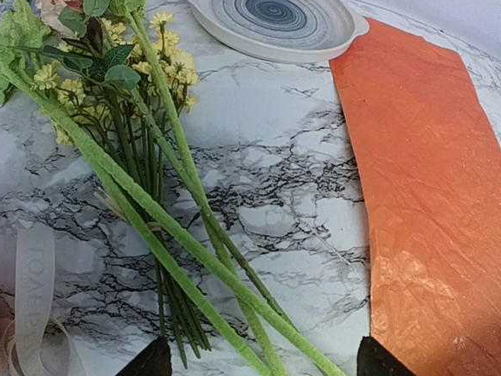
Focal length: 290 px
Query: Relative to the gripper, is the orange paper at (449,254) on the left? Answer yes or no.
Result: No.
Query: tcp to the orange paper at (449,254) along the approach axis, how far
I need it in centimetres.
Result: 12.4 centimetres.
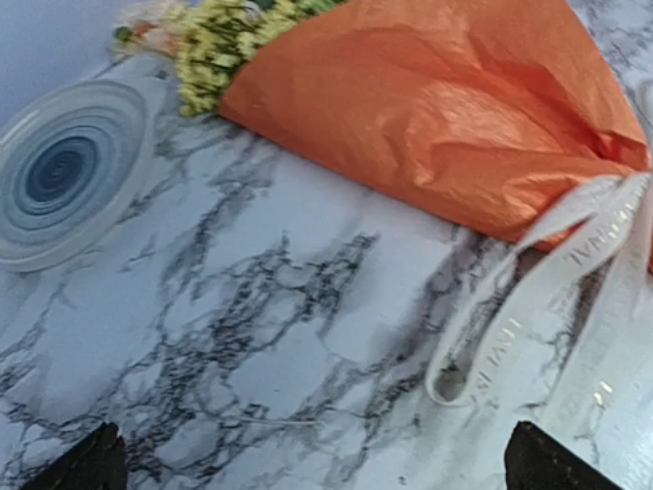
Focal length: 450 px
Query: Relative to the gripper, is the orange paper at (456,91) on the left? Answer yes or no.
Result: No.
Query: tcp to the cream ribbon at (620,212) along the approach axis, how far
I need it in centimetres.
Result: 13.4 centimetres.
